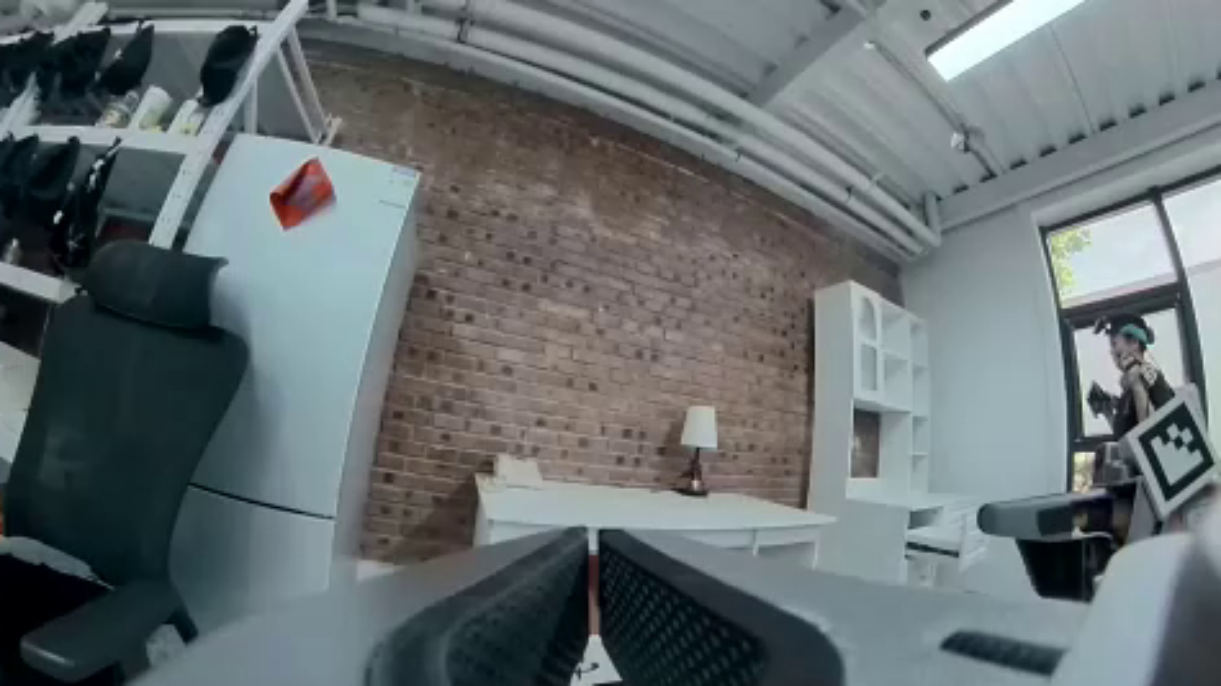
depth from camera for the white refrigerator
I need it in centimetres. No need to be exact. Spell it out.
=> sixty-six centimetres
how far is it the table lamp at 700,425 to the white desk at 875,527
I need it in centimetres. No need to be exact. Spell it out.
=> ninety-nine centimetres
